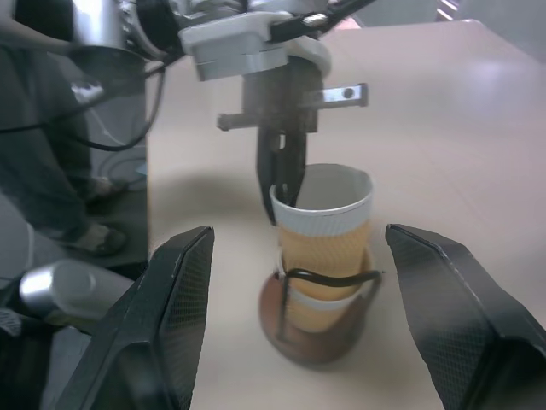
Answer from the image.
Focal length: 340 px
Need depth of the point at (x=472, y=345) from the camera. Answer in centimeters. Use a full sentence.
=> The point at (x=472, y=345) lies at roughly 6.4cm from the camera.
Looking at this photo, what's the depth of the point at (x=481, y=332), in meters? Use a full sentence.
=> Relative to the camera, the point at (x=481, y=332) sits at a depth of 0.062m.
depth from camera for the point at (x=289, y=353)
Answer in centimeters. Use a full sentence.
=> From the viewpoint of this photo, the point at (x=289, y=353) is 29.7cm away.
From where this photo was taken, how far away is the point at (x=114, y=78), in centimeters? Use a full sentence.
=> Along the camera's viewing axis, the point at (x=114, y=78) is 27.7cm out.
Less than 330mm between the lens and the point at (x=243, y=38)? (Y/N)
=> Y
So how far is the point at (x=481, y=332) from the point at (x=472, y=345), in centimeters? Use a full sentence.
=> In the real scene, the point at (x=481, y=332) and the point at (x=472, y=345) are separated by 0.4cm, point to point.
